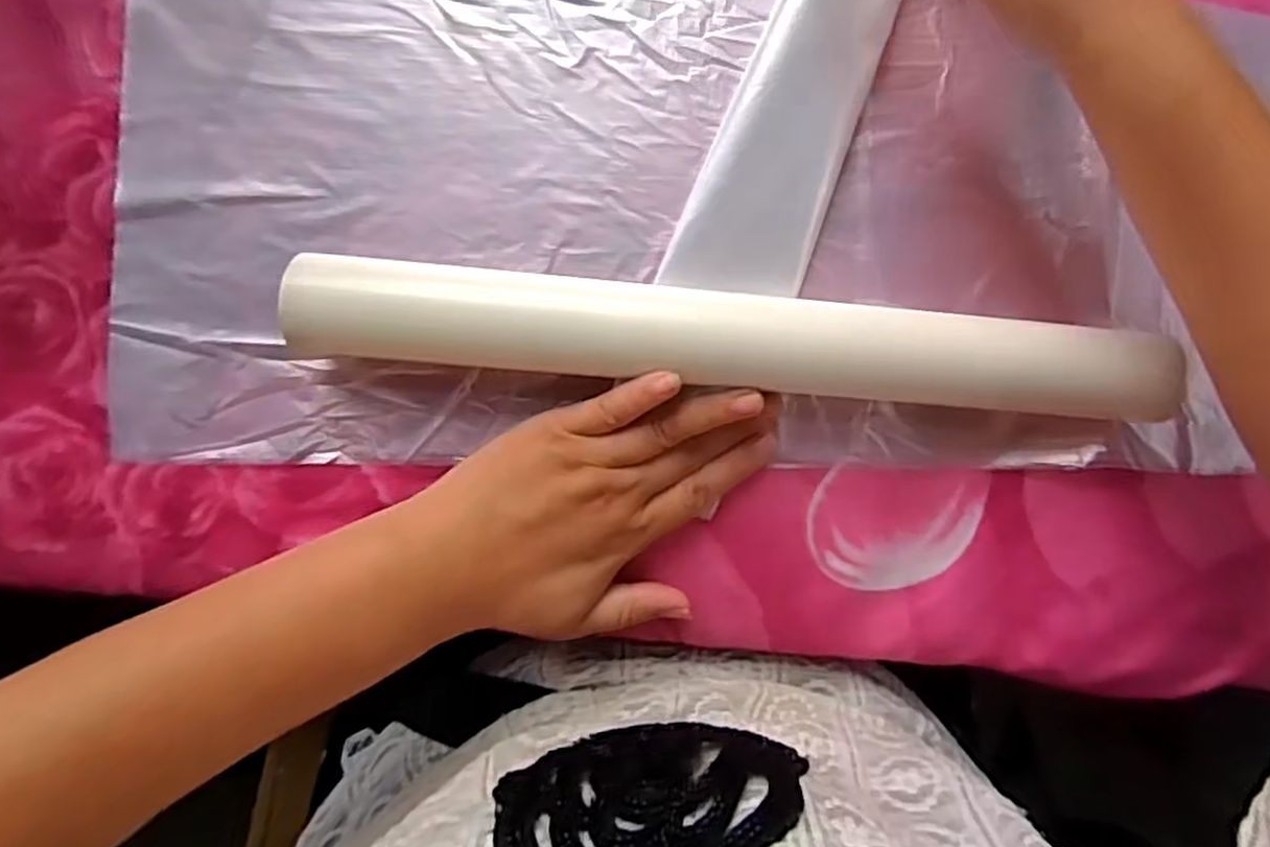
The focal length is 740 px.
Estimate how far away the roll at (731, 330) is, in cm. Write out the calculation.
Edge pixels: (277, 302), (1185, 376)
Actual size ~ 38.0 cm
Apparent size = sqrt((1185 - 277)**2 + (376 - 302)**2) = 911 px
Distance from the camera = focal length * actual size / apparent size = 740 * 38.0 / 911 = 30.9 cm
